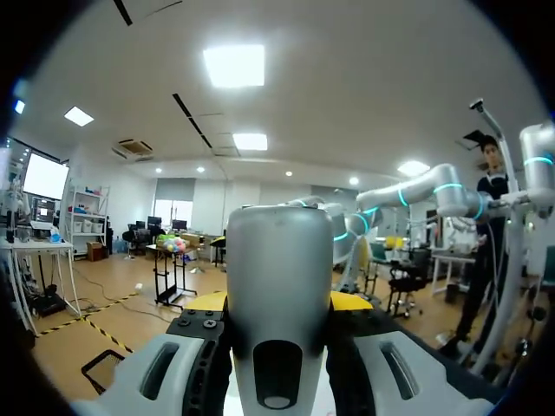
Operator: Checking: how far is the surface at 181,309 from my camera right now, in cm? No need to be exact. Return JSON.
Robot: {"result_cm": 179}
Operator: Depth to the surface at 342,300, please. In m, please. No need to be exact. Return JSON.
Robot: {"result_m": 0.09}
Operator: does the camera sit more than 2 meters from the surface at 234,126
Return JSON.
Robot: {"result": true}
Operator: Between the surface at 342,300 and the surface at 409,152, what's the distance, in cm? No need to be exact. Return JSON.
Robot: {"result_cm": 397}
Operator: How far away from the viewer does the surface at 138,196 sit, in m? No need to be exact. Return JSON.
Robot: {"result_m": 4.33}
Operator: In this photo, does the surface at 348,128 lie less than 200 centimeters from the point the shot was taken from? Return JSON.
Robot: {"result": false}
